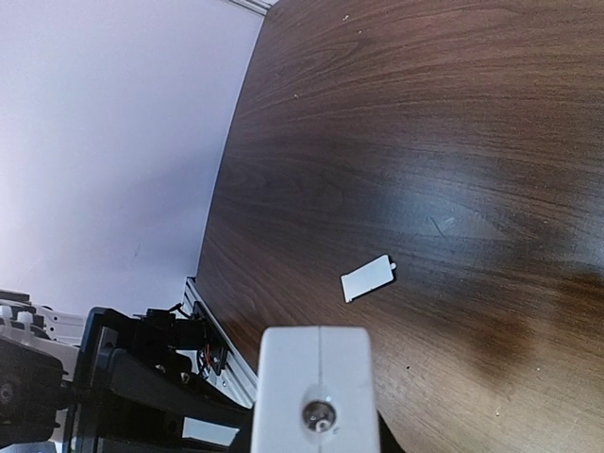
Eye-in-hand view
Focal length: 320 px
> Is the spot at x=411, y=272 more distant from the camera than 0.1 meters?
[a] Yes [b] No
a
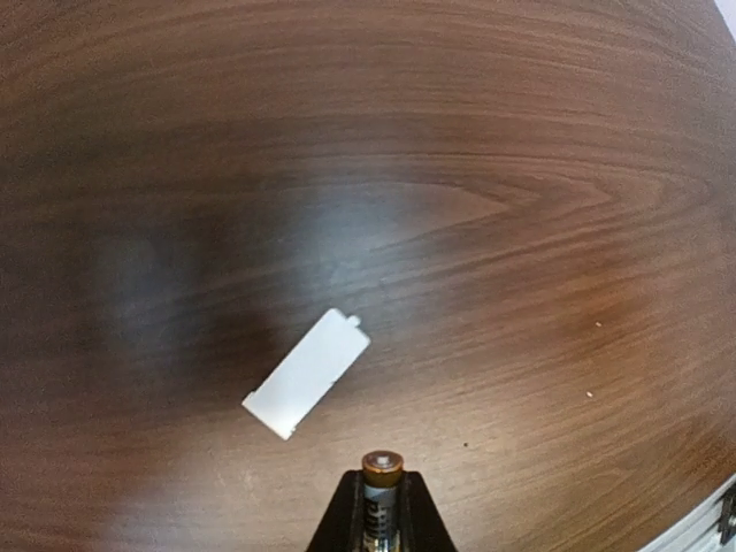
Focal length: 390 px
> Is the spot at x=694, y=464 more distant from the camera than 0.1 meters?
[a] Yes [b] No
a
